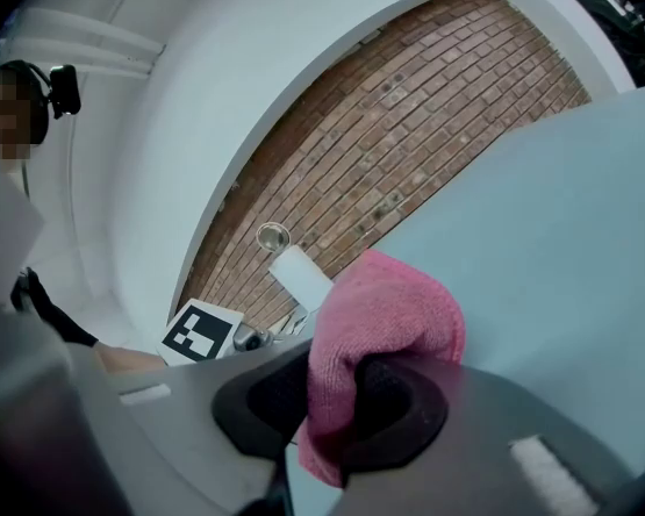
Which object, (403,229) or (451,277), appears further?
(403,229)

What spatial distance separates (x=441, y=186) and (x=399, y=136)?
249mm

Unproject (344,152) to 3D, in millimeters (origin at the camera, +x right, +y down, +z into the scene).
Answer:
(83, -414, 620)

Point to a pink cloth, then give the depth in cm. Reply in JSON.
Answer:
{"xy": [389, 321], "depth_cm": 7.9}

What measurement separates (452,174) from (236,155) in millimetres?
862

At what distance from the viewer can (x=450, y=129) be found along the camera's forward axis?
468 millimetres

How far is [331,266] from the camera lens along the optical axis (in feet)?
2.612

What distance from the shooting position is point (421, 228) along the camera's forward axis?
425 mm

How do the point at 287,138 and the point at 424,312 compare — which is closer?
the point at 424,312

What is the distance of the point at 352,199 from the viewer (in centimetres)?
67.1

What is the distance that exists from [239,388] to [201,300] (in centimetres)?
153.4

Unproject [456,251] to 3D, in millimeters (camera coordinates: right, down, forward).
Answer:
(210, -9, 232)

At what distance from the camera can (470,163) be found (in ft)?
1.577

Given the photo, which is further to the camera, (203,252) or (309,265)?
(203,252)

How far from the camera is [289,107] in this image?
0.610 metres

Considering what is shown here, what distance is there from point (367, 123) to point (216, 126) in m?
0.643

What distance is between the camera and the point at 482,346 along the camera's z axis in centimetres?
10.3

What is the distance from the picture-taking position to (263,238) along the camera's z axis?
66.1cm
